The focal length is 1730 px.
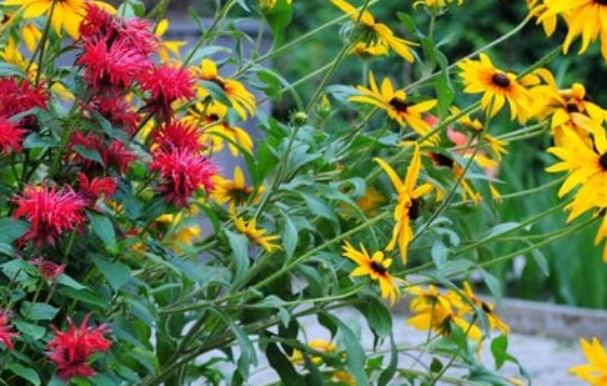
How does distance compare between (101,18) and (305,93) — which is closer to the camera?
(101,18)

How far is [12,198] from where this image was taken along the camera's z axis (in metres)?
2.67

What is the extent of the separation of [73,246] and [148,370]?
568mm

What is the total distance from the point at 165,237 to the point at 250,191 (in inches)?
9.2

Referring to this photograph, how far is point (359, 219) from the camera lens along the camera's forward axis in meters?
3.17

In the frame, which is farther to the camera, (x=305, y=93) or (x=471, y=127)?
(x=305, y=93)

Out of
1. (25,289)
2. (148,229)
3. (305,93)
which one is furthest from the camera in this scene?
(305,93)

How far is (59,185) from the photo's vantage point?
2.75 meters

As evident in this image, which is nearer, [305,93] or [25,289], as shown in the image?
[25,289]

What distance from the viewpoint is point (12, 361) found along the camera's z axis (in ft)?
8.28

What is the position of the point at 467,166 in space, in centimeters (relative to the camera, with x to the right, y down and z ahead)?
(28, -5, 301)

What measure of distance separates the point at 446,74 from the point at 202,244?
0.52 m

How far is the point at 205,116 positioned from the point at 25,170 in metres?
0.47

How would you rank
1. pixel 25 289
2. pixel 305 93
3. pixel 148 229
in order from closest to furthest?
pixel 25 289, pixel 148 229, pixel 305 93

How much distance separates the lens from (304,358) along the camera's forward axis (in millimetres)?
3178

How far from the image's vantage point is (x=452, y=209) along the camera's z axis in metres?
3.32

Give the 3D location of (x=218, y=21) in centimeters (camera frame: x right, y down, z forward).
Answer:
(-15, -31, 314)

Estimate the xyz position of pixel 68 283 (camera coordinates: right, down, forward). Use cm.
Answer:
(-34, 13, 253)

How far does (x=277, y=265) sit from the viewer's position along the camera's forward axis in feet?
10.0

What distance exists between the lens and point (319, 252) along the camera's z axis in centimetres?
295

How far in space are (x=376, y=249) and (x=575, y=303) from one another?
3.90m

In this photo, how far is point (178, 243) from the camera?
359 centimetres

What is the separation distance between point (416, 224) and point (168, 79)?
2.03 feet
